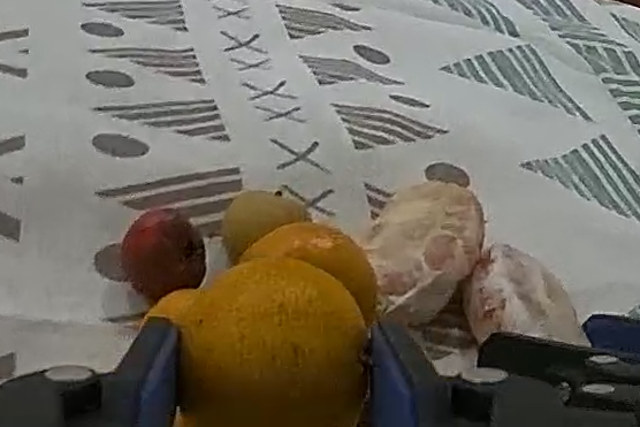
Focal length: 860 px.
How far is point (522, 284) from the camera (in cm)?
25.3
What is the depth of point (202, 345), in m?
0.139
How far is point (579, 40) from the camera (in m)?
0.483
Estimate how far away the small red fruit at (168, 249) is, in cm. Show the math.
True size ≈ 2.3 cm
Edges: (122, 267), (200, 238)
Size in pixels = √((200 − 122)² + (267 − 238)²) = 83 px
Distance = focal length × true size ÷ size in pixels = 860 × 2.3 ÷ 83 = 23.8 cm
